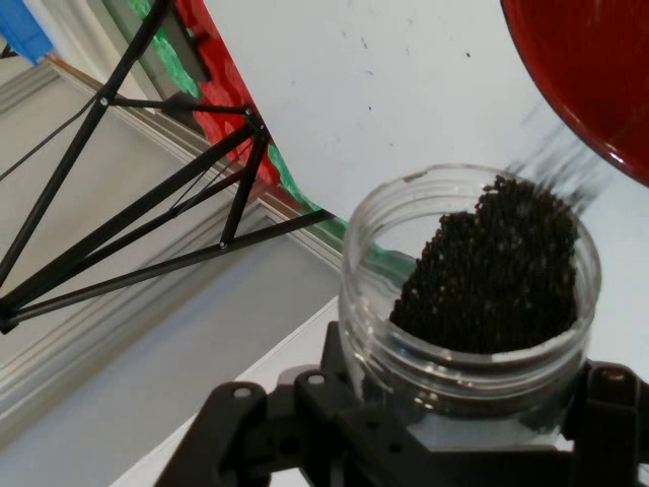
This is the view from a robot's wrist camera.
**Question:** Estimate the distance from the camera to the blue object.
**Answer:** 159.0 cm

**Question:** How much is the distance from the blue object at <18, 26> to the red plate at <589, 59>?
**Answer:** 168.9 cm

